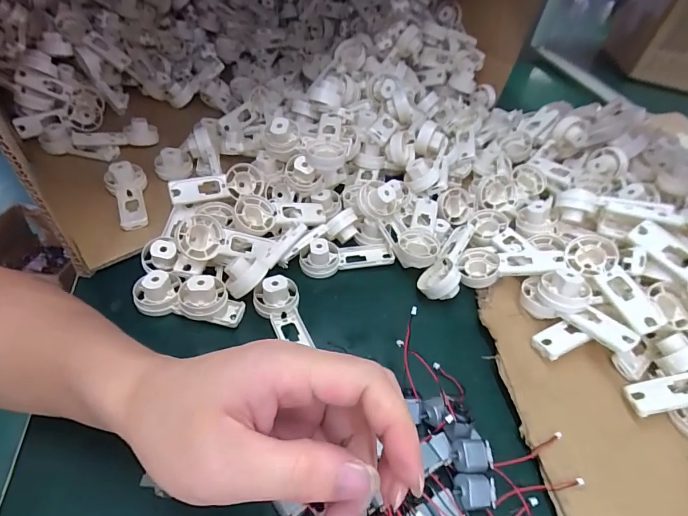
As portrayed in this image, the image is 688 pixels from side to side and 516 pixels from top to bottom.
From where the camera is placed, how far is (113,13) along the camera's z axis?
0.551m

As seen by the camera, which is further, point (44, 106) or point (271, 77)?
point (271, 77)

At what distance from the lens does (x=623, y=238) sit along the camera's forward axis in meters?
0.351

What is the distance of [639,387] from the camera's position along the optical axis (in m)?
0.304

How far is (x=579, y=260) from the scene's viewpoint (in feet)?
1.191

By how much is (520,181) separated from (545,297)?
19.2 cm

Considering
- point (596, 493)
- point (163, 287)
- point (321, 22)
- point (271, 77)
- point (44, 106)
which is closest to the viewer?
point (596, 493)

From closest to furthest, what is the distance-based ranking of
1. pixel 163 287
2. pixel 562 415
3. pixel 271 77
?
1. pixel 562 415
2. pixel 163 287
3. pixel 271 77

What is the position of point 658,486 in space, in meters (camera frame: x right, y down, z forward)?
(0.210, 0.153, 0.266)

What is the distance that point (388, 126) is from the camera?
18.49 inches

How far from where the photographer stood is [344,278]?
0.394 m

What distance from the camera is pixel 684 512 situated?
25.7 centimetres

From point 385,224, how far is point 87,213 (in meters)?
0.386

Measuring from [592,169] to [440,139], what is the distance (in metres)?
0.175

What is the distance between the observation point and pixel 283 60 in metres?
0.686

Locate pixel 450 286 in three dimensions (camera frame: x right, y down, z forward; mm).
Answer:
(96, 25, 358)

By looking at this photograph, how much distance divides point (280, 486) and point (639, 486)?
256mm

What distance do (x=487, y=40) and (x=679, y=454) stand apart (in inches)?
27.51

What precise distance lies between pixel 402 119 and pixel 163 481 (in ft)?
1.459

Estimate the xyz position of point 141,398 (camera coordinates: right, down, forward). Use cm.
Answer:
(-8.9, 6.2, 17.6)

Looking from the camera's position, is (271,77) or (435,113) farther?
(271,77)

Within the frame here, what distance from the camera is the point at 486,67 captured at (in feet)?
2.059

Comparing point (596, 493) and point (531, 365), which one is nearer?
point (596, 493)
